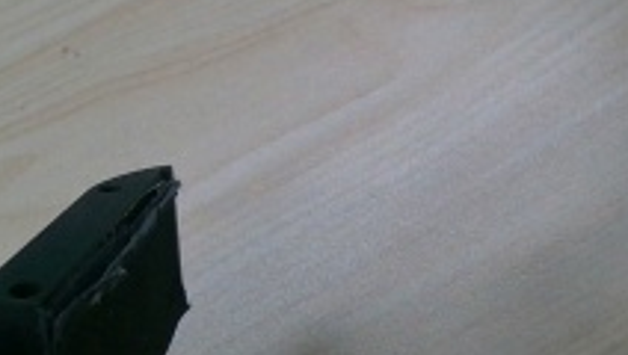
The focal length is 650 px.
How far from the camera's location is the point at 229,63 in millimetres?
159

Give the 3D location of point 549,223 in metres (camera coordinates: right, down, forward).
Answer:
(0.047, 0.009, 0.124)

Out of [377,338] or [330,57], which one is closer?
[377,338]

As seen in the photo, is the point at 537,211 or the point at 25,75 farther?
the point at 25,75

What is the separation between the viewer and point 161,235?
9.3 centimetres

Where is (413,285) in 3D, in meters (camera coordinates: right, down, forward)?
(0.020, 0.021, 0.125)

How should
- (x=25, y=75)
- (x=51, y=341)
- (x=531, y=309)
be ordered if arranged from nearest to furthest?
1. (x=51, y=341)
2. (x=531, y=309)
3. (x=25, y=75)

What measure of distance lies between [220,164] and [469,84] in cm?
5.9

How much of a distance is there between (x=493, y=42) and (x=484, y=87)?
1.2 cm

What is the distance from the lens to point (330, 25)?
15.7cm

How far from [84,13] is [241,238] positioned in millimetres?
83

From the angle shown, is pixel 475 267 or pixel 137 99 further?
pixel 137 99

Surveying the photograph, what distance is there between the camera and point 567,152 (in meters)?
0.129

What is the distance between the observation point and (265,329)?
0.129m

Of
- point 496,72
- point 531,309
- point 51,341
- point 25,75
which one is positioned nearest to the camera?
point 51,341

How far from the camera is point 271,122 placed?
0.149 m

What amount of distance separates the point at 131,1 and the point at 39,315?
0.127 meters

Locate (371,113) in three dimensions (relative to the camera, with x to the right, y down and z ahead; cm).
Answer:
(1.3, -1.4, 14.4)

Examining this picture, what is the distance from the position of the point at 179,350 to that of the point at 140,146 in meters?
0.050

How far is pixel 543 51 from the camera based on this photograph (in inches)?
5.53

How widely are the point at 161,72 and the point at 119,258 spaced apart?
0.091m

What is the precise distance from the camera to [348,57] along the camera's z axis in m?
0.152

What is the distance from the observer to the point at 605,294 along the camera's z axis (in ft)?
0.381
